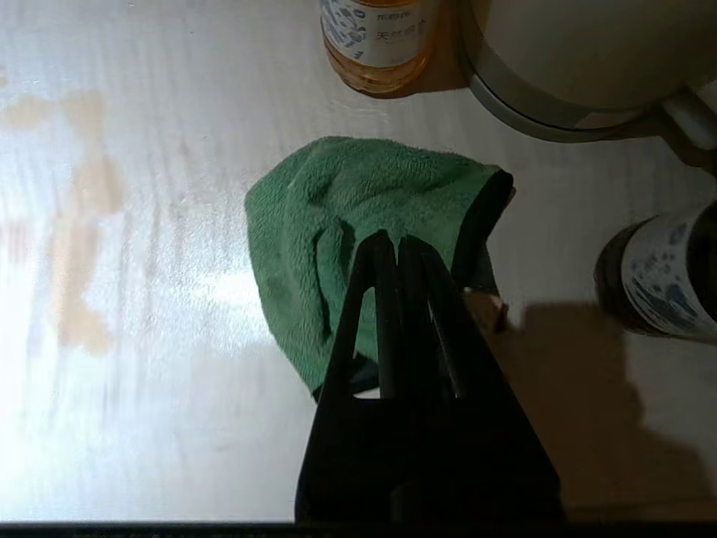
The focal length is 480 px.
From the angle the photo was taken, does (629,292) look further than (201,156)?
No

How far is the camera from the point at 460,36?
295 millimetres

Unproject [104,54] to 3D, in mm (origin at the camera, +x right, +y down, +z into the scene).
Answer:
(-172, -145, 325)

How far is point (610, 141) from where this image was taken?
0.991ft

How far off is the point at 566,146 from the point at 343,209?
154 mm

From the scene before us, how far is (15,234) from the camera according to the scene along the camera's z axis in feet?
1.032

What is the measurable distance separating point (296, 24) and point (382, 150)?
12.7 centimetres

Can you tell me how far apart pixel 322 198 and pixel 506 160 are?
127 mm

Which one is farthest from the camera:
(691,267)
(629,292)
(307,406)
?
(307,406)

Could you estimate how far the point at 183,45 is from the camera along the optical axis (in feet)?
1.061

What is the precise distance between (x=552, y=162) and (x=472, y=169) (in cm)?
6.2

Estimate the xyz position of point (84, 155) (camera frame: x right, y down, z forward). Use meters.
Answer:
(-0.181, -0.075, 0.318)

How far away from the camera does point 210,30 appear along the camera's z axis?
32.4 centimetres

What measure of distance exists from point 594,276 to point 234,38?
0.915 ft

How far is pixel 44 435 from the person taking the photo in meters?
0.300

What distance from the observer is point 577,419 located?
0.286m

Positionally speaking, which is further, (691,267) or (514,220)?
(514,220)

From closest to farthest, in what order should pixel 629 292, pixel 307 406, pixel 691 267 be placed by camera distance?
pixel 691 267 → pixel 629 292 → pixel 307 406

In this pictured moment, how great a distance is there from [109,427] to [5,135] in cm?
20.6

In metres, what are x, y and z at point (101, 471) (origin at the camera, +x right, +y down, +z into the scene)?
(-0.159, 0.125, 0.297)

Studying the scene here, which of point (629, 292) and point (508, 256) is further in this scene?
point (508, 256)

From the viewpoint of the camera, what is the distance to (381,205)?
26.1 centimetres

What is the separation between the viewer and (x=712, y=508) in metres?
0.274
